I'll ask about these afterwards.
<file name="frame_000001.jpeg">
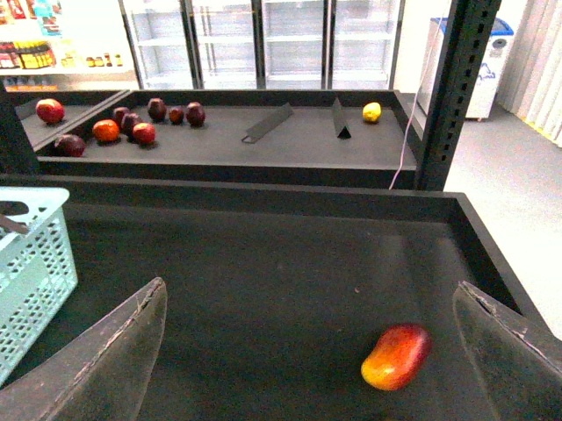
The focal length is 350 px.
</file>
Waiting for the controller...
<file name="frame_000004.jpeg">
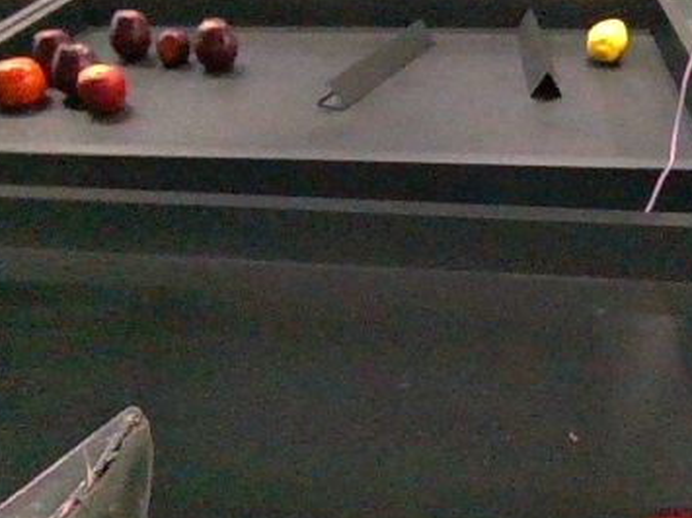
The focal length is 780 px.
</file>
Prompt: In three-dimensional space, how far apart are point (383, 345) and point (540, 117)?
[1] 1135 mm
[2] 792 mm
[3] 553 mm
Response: [3] 553 mm

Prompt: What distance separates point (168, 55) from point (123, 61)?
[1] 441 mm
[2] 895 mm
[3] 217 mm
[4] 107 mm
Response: [4] 107 mm

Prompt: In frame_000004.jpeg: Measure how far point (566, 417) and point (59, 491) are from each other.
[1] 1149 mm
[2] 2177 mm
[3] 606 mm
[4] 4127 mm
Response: [3] 606 mm

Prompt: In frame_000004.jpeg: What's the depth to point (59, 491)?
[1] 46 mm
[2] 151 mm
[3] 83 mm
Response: [3] 83 mm

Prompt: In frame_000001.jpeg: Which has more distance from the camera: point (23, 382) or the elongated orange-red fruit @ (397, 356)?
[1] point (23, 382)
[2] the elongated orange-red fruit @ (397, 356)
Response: [2] the elongated orange-red fruit @ (397, 356)

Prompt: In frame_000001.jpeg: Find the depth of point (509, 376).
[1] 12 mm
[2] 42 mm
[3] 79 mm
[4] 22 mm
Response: [3] 79 mm

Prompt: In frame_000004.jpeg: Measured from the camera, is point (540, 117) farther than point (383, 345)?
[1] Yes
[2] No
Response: [1] Yes

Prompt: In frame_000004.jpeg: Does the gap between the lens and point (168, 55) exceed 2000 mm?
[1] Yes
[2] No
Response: [2] No

